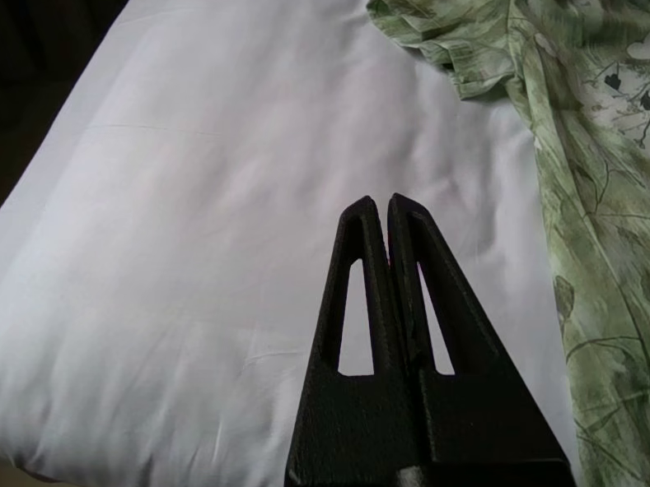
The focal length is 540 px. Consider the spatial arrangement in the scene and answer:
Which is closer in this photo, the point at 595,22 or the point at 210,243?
the point at 210,243

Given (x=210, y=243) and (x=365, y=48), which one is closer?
(x=210, y=243)

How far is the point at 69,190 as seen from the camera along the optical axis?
0.349 m

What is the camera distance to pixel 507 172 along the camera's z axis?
0.406 m

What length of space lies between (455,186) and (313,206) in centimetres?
10.9

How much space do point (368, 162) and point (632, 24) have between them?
321mm

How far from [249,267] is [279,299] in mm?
28

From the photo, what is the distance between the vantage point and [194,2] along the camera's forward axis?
489mm

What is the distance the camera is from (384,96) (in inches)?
17.35

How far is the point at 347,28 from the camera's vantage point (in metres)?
0.501

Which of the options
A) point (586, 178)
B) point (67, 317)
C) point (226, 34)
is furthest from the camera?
point (226, 34)

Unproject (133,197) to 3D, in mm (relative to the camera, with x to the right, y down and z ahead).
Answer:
(-125, -30, 347)

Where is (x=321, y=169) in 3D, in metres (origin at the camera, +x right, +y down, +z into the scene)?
(-0.003, -0.053, 0.380)

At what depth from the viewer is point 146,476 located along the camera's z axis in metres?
0.276

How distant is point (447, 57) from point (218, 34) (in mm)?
200

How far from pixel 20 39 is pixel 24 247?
128.9cm

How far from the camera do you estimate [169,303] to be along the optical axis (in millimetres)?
307

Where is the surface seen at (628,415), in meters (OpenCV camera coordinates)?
(0.169, 0.097, 0.294)

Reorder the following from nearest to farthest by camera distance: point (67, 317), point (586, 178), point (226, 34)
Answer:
point (67, 317), point (586, 178), point (226, 34)

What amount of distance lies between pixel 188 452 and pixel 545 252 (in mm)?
253

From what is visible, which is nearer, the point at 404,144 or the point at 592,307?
the point at 592,307

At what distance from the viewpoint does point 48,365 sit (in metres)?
0.290

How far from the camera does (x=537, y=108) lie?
40.4 cm
